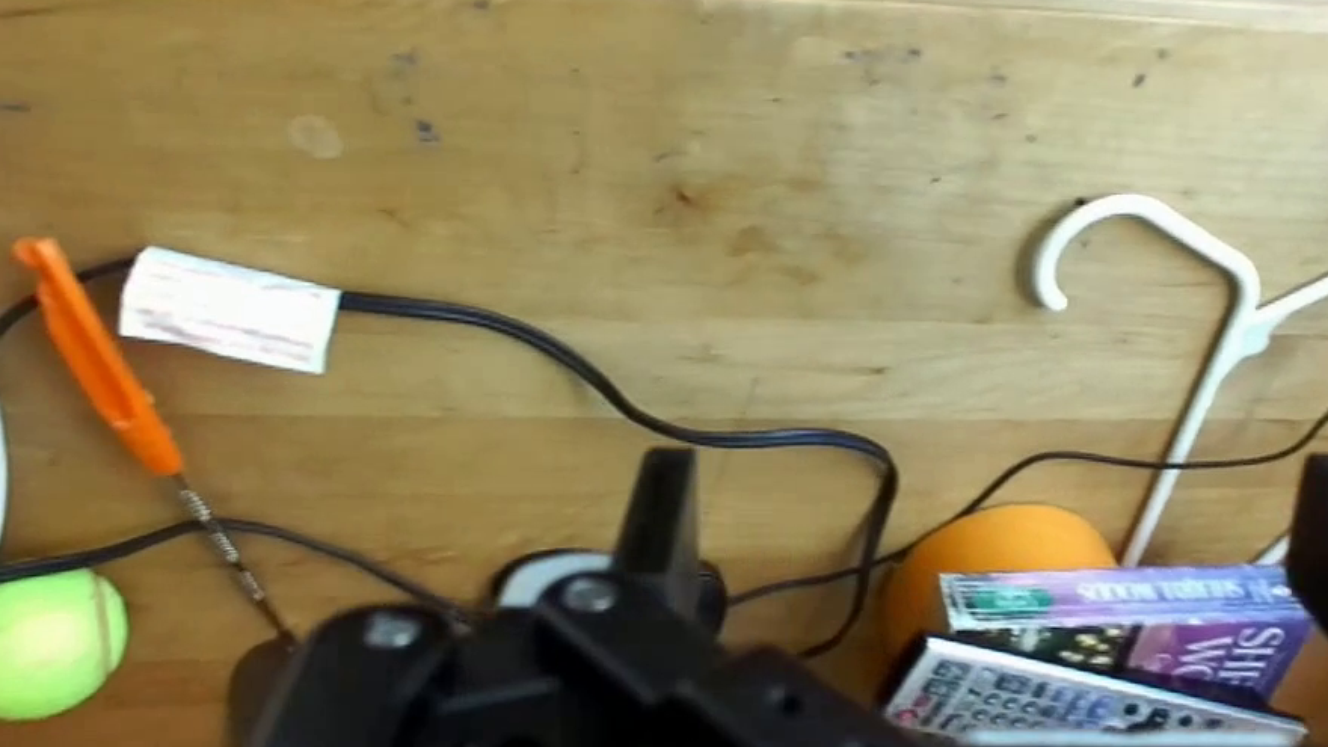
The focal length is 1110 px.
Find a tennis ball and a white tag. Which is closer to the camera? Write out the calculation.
Tennis ball: pixel (30, 655), depth ≈ 42.6 cm
White tag: pixel (239, 311), depth ≈ 38.5 cm
Comparison: 38.5 < 42.6
Answer: white tag
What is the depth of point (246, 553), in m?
0.481
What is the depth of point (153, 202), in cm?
38.3
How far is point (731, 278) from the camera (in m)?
0.433
